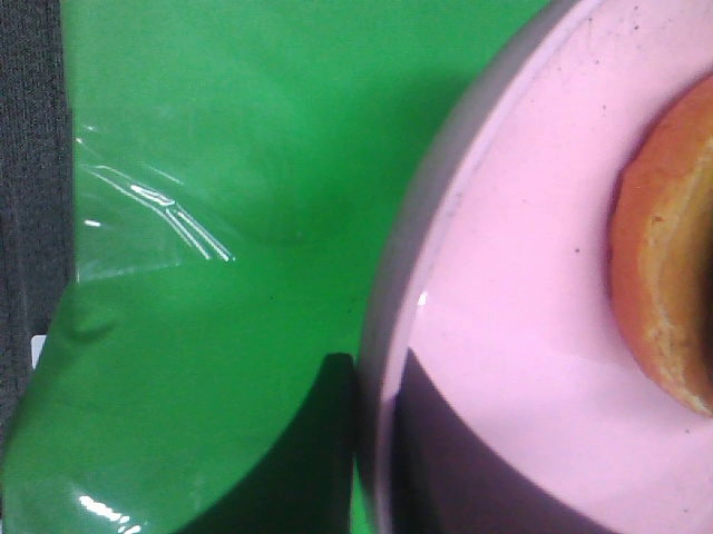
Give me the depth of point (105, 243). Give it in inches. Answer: 7.8 inches
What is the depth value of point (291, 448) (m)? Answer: 0.079 metres
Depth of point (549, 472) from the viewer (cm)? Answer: 14.8 centimetres
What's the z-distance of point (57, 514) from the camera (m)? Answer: 0.214 metres
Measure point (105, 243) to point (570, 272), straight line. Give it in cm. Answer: 15.5 centimetres
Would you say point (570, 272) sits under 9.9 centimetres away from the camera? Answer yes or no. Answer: No
